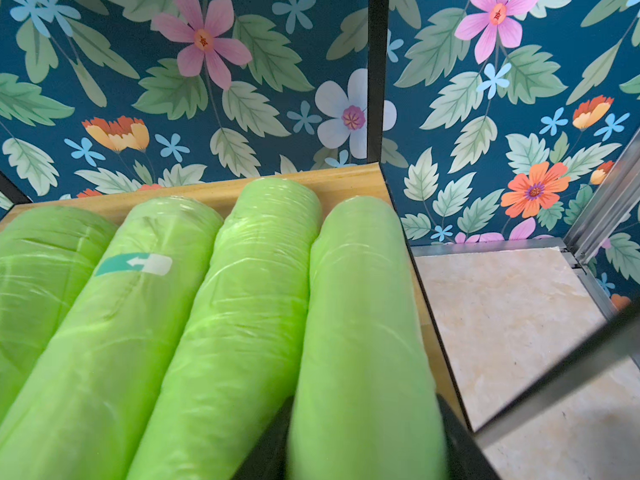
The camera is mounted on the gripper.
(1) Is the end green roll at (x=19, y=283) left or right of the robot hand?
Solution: left
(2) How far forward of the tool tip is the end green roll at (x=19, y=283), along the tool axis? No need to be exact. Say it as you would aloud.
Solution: three centimetres
